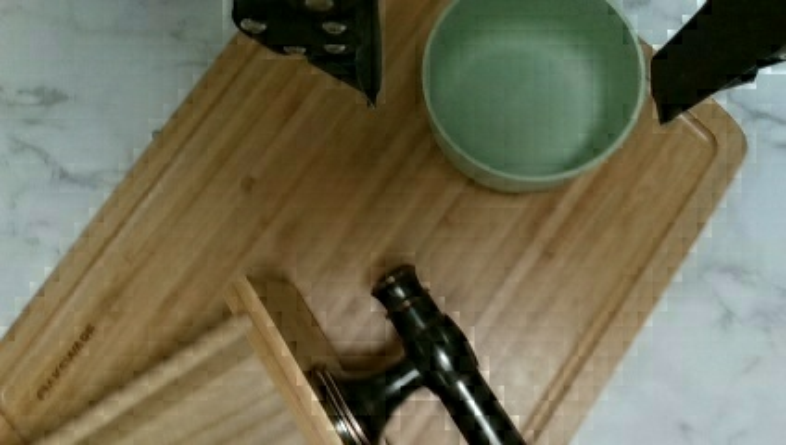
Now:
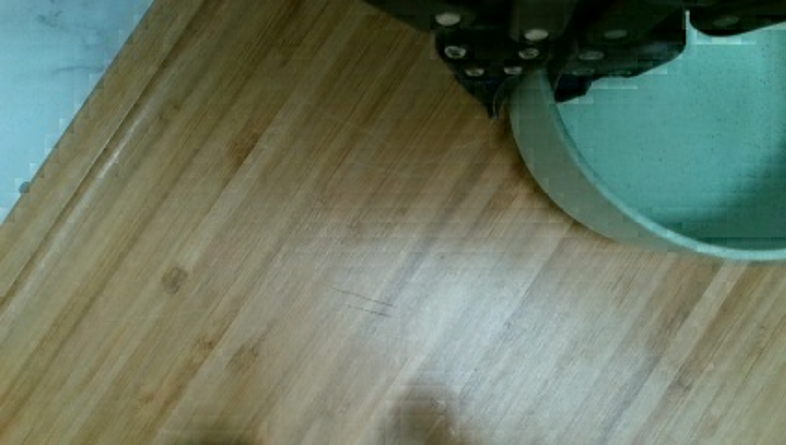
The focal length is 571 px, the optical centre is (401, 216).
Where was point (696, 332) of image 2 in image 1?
[556, 224]
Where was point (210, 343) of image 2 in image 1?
[267, 223]
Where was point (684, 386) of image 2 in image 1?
[550, 254]
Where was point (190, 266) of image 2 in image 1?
[257, 176]
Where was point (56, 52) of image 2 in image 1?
[181, 54]
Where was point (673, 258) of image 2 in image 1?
[544, 181]
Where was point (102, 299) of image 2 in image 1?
[204, 193]
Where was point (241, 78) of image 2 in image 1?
[294, 70]
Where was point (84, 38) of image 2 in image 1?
[199, 46]
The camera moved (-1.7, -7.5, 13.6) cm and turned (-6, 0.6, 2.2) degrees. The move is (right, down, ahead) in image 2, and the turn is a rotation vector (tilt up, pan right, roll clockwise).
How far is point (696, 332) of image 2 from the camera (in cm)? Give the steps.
In image 1: (556, 224)
Lens distortion: small
Without the rotation = (556, 224) rotated by (6, -0.6, -2.2) degrees = (549, 158)
Parallax in y = 158 - 332 = -174 px
Pixels from centre = 158 - 216 = -58 px
Depth = (focal length × move down - pixels from centre × move ahead) / parallax = (571 × (-7.5) - (-58) × 13.6) / (-174) = (-4282.5 - (-788.8)) / (-174) = -3493.7 / (-174) = 20.1 cm
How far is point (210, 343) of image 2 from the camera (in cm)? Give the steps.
In image 1: (267, 223)
Lens distortion: small
Without the rotation = (267, 223) rotated by (6, -0.6, -2.2) degrees = (259, 168)
Parallax in y = 168 - 343 = -175 px
Pixels from centre = 168 - 216 = -48 px
Depth = (focal length × move down - pixels from centre × move ahead) / parallax = (571 × (-7.5) - (-48) × 13.6) / (-175) = (-4282.5 - (-652.8)) / (-175) = -3629.7 / (-175) = 20.7 cm
